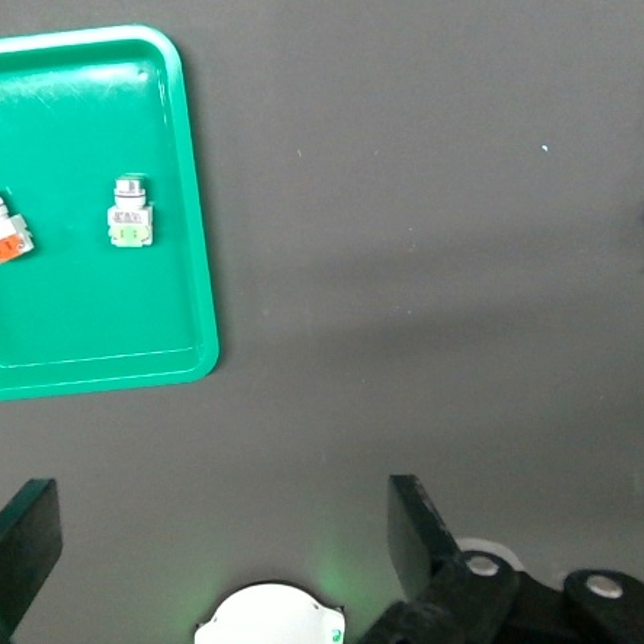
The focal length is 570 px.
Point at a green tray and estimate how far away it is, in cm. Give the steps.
Position in the image: (35, 119)
Edge pixels: (24, 36), (69, 392)
Size in the image = sqrt((69 - 24)**2 + (392 - 36)**2) = 359 px
True size ~ 33.3 cm
Distance from the camera = focal length * true size / size in the image = 570 * 33.3 / 359 = 52.9 cm
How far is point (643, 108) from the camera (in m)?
0.52
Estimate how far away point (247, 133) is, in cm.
52.4
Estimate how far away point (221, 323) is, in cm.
58.3
